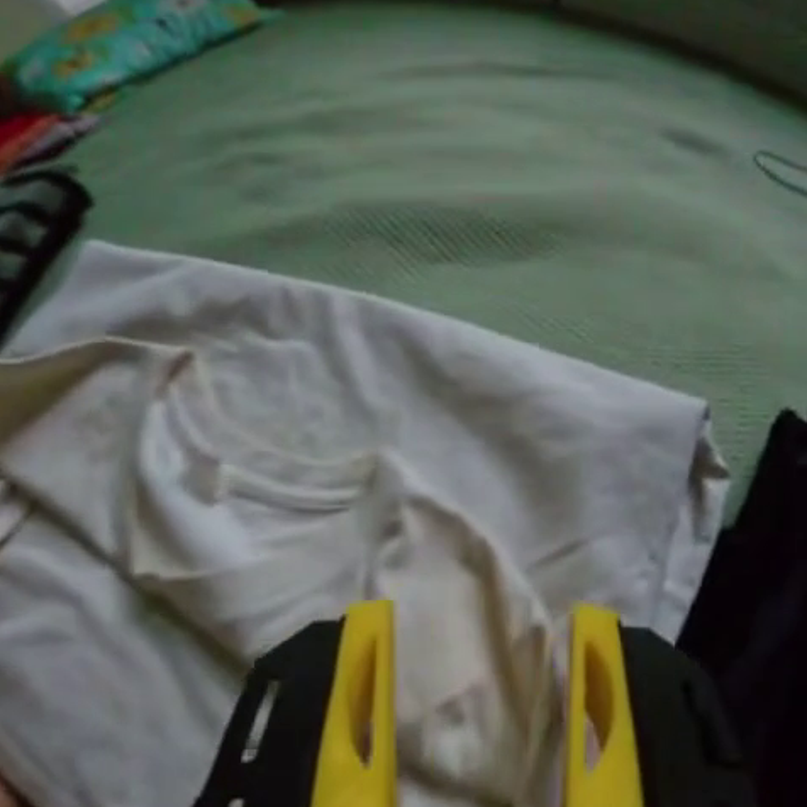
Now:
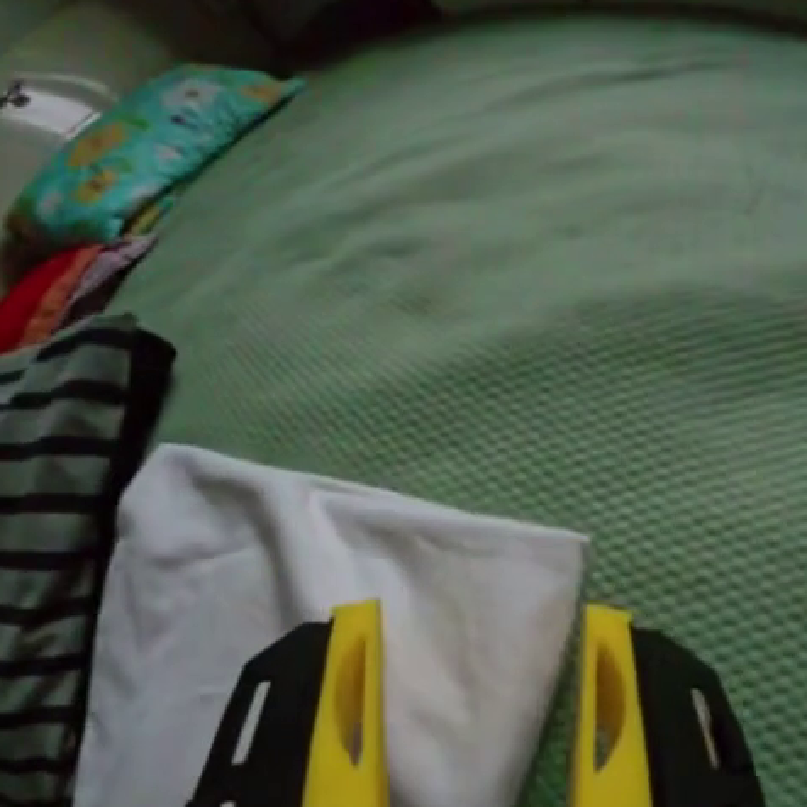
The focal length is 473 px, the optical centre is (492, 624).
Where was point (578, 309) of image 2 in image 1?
[353, 208]
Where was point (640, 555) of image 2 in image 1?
[327, 331]
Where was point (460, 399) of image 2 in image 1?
[260, 249]
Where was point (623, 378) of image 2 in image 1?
[359, 246]
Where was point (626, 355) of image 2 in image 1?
[368, 234]
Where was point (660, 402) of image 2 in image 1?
[375, 260]
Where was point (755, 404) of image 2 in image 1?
[435, 265]
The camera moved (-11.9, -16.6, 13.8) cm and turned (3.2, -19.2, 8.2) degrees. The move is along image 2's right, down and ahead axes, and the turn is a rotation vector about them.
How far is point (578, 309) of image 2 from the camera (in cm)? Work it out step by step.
In image 1: (353, 208)
Lens distortion: too large to triangulate
Estimated depth ~ 26.0 cm
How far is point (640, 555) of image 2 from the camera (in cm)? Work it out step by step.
In image 1: (327, 331)
Lens distortion: too large to triangulate
Estimated depth ~ 22.7 cm
